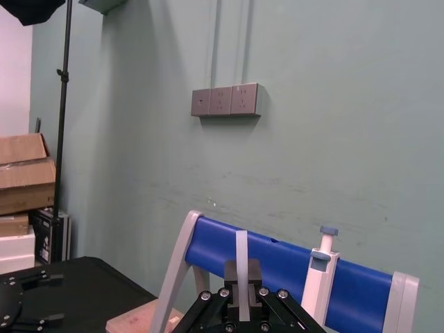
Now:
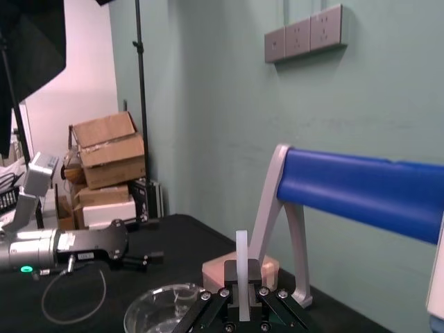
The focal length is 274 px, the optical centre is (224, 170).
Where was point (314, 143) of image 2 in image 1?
[229, 194]
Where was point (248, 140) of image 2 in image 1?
[169, 183]
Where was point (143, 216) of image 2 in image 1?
[44, 251]
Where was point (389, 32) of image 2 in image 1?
[291, 113]
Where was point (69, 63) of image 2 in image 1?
out of view
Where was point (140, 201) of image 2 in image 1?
[42, 234]
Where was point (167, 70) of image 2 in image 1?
[93, 99]
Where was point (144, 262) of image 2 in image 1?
[39, 328]
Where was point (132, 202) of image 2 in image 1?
[31, 235]
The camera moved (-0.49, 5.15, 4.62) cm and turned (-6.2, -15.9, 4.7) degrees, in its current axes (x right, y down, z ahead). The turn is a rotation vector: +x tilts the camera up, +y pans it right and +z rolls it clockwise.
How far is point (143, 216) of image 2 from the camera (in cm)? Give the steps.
In image 1: (44, 251)
Lens distortion: small
Corrected for the turn = (44, 251) rotated by (6.2, 15.9, -4.7) degrees = (146, 221)
Parallax in y = 221 - 216 = 5 px, too small to triangulate
Depth ≈ 178.7 cm
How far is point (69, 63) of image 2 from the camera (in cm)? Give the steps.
In image 1: out of view, so can't triangulate
Depth ≈ 228.8 cm
